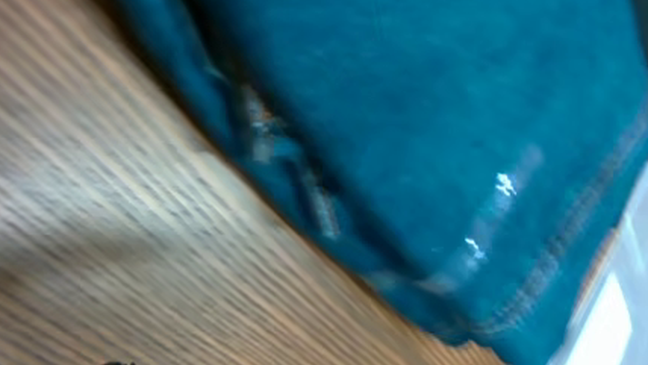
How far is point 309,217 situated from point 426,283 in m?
0.05

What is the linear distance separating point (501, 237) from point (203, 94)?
0.388ft

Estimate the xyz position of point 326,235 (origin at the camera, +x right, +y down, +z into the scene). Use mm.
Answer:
(1, 20, 183)

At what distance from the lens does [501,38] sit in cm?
17.2

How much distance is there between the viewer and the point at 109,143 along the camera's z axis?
158mm

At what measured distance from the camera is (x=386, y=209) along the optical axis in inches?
6.35

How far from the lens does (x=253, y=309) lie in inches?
7.33

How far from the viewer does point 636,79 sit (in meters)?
0.22

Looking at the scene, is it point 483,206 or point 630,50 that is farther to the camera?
point 630,50

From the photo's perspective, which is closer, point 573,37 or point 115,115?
point 115,115

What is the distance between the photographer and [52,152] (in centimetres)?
15.0

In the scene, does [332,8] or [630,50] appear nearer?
[332,8]

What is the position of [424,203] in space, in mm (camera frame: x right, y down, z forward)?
(35, 7, 167)

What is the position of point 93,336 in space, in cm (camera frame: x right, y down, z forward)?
(-7.1, 4.8, 15.6)

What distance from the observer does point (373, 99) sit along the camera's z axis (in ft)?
0.50

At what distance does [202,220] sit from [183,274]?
20 millimetres

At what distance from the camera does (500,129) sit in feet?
0.58

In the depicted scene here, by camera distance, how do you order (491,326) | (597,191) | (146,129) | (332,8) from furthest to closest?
(597,191) > (491,326) > (146,129) > (332,8)

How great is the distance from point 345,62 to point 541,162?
0.10 m

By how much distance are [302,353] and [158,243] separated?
7.5 centimetres

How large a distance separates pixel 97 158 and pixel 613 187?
8.40 inches

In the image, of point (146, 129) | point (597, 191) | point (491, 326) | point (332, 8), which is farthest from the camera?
point (597, 191)

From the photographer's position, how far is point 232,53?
0.14 meters
